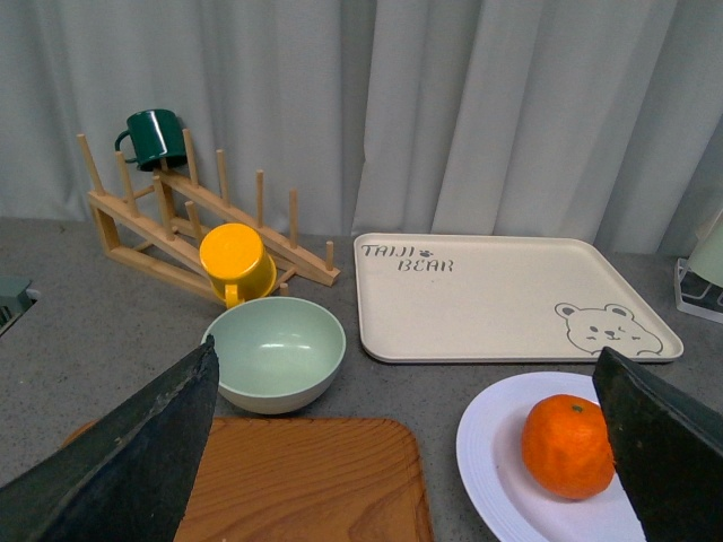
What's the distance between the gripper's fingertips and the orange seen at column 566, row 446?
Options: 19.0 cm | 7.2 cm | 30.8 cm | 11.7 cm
30.8 cm

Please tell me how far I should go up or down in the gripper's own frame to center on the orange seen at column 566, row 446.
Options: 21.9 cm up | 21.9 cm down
21.9 cm down

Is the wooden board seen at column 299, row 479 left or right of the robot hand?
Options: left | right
left

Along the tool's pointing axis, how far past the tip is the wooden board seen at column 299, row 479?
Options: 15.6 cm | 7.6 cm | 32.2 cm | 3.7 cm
15.6 cm

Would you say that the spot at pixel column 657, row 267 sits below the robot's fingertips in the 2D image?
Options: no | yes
no

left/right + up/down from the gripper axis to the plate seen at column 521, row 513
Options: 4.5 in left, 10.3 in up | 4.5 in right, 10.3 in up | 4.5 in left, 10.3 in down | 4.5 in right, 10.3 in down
4.5 in right, 10.3 in down

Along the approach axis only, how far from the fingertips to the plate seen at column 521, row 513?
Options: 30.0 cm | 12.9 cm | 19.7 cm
12.9 cm

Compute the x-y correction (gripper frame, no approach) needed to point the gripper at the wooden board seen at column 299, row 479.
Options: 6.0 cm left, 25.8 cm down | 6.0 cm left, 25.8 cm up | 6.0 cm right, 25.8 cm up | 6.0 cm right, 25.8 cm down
6.0 cm left, 25.8 cm down

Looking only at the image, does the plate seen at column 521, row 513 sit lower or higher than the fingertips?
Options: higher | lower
lower

